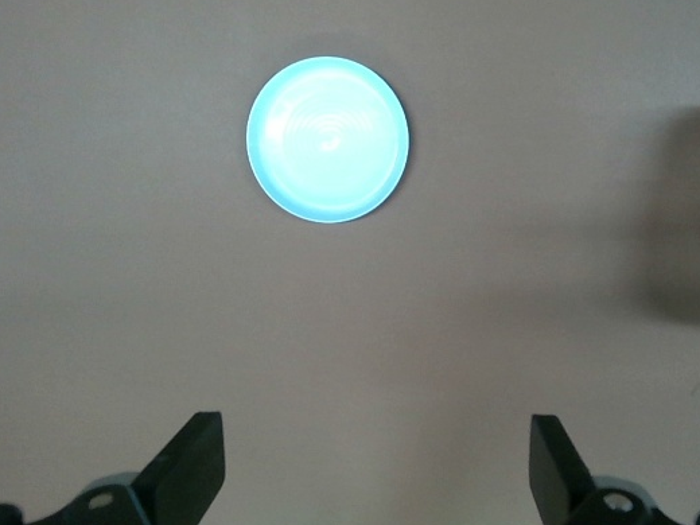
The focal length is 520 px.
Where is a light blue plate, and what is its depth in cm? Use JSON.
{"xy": [326, 127], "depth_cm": 59.9}
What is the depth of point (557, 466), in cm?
12.1
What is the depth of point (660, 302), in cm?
62.5
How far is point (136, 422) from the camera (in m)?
0.68
